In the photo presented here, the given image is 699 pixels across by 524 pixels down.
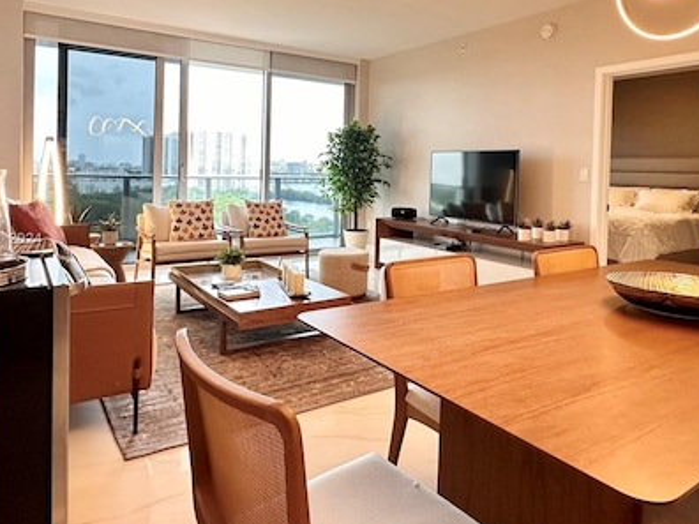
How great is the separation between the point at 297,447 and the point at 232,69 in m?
6.41

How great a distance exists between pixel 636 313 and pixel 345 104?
6238mm

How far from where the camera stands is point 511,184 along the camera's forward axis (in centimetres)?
492

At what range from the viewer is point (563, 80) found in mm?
4578

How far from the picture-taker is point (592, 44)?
431 cm

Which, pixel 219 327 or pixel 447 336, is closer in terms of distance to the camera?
pixel 447 336

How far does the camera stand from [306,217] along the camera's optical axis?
7435 mm

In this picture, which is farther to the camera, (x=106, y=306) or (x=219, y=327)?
(x=219, y=327)

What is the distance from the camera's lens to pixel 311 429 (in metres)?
2.53

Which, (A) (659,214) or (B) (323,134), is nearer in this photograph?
(A) (659,214)

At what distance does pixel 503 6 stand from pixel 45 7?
4.30m

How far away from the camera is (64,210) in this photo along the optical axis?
5566mm

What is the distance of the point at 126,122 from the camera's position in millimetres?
5969

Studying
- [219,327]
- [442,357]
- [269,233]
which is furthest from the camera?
[269,233]

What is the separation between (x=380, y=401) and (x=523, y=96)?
11.4 ft

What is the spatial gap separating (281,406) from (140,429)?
6.72 feet

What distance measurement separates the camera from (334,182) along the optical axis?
21.8 feet

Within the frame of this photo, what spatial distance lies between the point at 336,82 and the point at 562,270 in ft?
18.0

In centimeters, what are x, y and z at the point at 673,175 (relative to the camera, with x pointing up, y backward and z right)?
(103, -622, 387)

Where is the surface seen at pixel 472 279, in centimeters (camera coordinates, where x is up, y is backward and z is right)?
(-6, -203, 47)

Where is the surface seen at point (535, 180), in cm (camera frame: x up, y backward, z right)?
(76, -492, 173)

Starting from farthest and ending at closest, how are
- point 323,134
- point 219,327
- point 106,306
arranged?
point 323,134
point 219,327
point 106,306

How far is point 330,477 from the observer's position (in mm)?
1270
